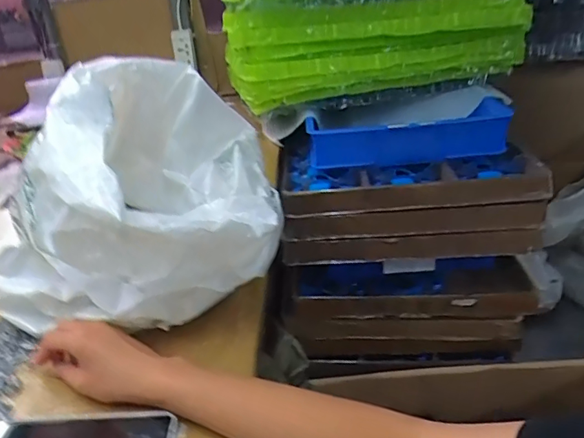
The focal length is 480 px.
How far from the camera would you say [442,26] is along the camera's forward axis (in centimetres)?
98.7

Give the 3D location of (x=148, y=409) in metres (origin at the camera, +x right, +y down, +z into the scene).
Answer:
(-0.122, 0.162, 0.403)

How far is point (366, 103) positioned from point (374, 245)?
1.022ft

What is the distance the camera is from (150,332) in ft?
1.548

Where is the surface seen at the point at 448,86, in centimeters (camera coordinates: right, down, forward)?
(33.7, -28.6, 106.2)

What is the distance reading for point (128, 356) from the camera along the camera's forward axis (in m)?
0.414

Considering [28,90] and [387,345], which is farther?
[28,90]

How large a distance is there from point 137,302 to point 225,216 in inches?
5.17

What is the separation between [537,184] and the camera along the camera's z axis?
0.855 meters

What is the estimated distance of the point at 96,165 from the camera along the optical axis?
15.97 inches

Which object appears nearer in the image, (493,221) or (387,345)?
(493,221)

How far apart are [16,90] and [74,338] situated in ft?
3.664

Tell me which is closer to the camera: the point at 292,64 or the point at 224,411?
the point at 224,411

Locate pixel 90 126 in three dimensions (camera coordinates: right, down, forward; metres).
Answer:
(-0.199, -0.091, 0.465)

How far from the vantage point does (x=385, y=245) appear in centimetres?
90.4

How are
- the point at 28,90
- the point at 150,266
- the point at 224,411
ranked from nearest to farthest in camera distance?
the point at 224,411 < the point at 150,266 < the point at 28,90

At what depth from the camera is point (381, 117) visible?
3.545 ft

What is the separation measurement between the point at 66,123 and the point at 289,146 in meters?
0.606

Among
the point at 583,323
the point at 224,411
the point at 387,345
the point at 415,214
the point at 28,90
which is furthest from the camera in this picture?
the point at 583,323

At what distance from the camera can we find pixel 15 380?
1.469 feet

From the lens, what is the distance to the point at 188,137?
0.634m

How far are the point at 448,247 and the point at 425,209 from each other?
0.304 feet

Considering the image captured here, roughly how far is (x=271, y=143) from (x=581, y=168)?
1.469m
